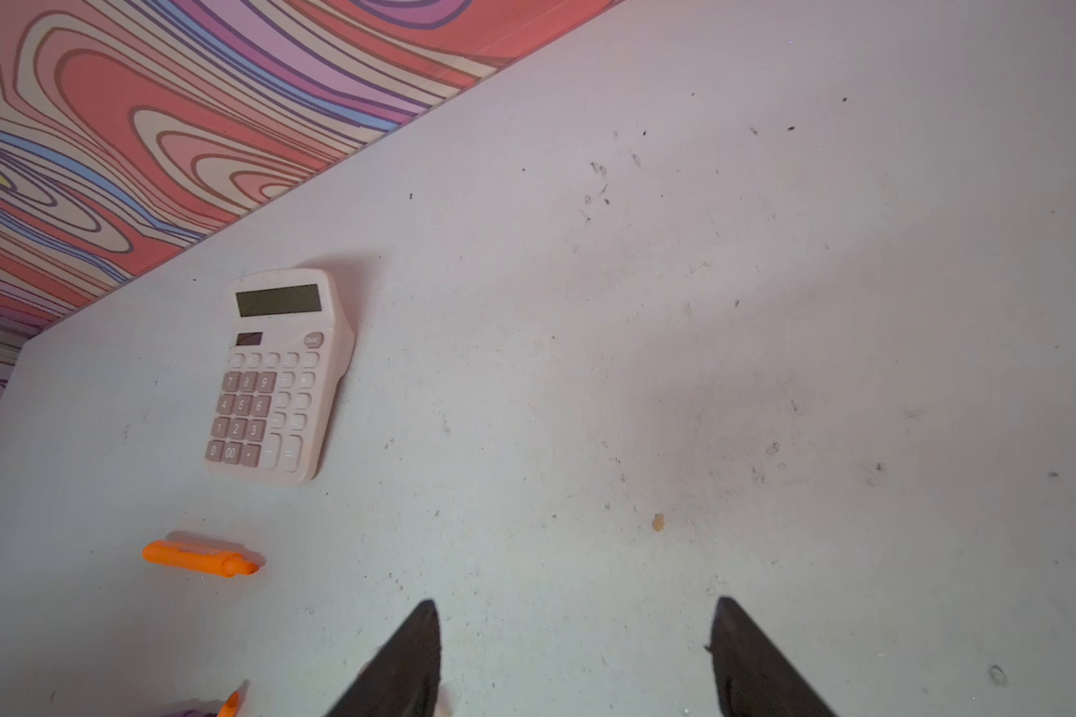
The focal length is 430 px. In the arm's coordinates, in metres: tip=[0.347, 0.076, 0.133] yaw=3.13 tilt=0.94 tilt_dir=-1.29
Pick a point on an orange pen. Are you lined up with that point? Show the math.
Orange pen: pixel (170, 553)
Spot straight below the gripper: (661, 599)
Offset right in the picture ≈ -0.354 m
Offset up in the picture ≈ 0.028 m
Picture right, in the arm's axes = (cos(yaw), sin(yaw)) = (cos(3.13), sin(3.13)) = (-1.000, 0.012)
Picture up, in the arm's axes = (-sin(yaw), cos(yaw)) = (-0.012, -1.000)
Move = offset right * picture right + offset up * picture up = -0.354 * (-1.000, 0.012) + 0.028 * (-0.012, -1.000) = (0.354, -0.032) m
Target = tip + move = (0.347, 0.076) + (0.354, -0.032) = (0.701, 0.044) m
Length of the move = sqrt(0.354^2 + (-0.032)^2) = 0.355 m
Lined up (within 0.02 m)? 0.355 >= 0.02, so no
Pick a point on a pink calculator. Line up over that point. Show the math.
Pink calculator: pixel (293, 339)
Spot straight below the gripper: (661, 599)
Offset right in the picture ≈ -0.253 m
Offset up in the picture ≈ 0.165 m
Picture right, in the arm's axes = (cos(yaw), sin(yaw)) = (cos(3.13), sin(3.13)) = (-1.000, 0.012)
Picture up, in the arm's axes = (-sin(yaw), cos(yaw)) = (-0.012, -1.000)
Move = offset right * picture right + offset up * picture up = -0.253 * (-1.000, 0.012) + 0.165 * (-0.012, -1.000) = (0.251, -0.168) m
Target = tip + move = (0.347, 0.076) + (0.251, -0.168) = (0.598, -0.092) m
Length of the move = sqrt(0.251^2 + (-0.168)^2) = 0.302 m
Already lined up (within 0.02 m)? 0.302 >= 0.02, so no
